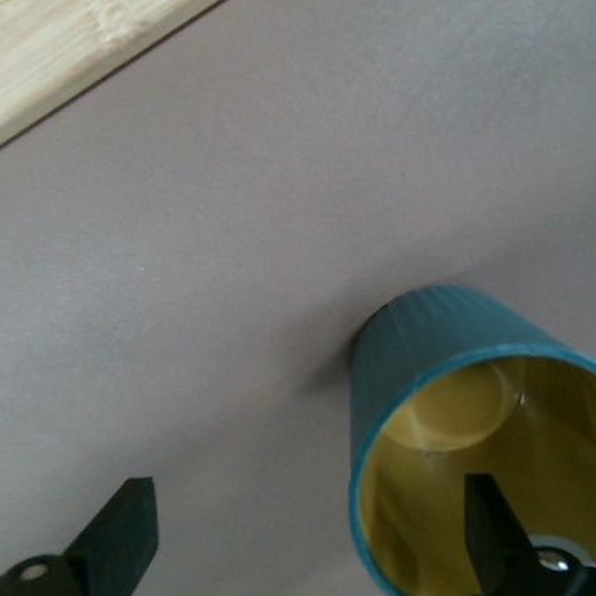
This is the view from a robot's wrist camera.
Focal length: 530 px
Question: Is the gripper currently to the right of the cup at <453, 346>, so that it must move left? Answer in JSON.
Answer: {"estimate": false}

